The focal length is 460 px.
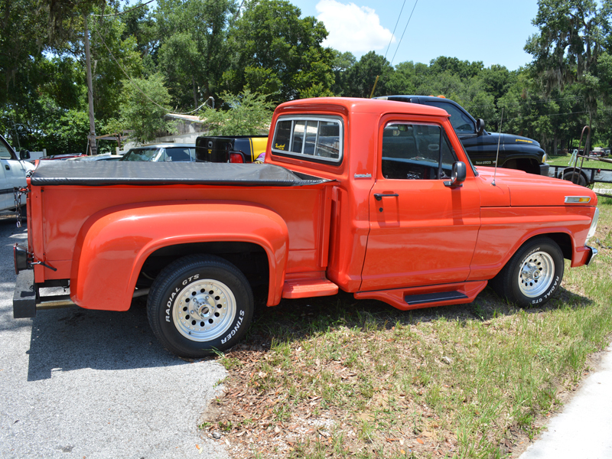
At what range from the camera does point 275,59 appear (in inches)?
2016

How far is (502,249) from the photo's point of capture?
465 centimetres

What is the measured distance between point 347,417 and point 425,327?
1638 millimetres

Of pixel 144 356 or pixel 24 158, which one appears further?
pixel 24 158

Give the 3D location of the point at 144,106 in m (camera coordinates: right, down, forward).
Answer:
(-9.03, -6.85, 25.69)

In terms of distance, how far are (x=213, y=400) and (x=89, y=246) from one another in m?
1.36

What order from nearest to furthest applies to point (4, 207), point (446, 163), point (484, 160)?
point (446, 163), point (4, 207), point (484, 160)

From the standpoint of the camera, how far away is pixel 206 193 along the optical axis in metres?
3.51

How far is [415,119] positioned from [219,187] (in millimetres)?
1863

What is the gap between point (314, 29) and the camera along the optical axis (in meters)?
52.2

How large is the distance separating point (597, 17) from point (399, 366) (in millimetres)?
48563

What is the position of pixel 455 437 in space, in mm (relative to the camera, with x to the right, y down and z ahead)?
(957, 1329, 2945)

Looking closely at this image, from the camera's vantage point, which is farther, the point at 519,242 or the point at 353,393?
the point at 519,242

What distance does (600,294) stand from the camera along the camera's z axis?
18.7 feet

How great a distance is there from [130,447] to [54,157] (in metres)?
25.1

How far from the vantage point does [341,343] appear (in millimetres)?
4047

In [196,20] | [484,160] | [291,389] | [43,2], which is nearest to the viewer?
[291,389]

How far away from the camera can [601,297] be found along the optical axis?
562 centimetres

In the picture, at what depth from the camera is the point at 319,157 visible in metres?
4.39

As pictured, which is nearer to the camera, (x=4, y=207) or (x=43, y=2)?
(x=4, y=207)

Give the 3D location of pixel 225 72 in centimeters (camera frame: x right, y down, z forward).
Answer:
(-913, -1778, 5206)

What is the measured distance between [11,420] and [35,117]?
32500mm

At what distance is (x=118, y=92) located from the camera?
32.7 metres
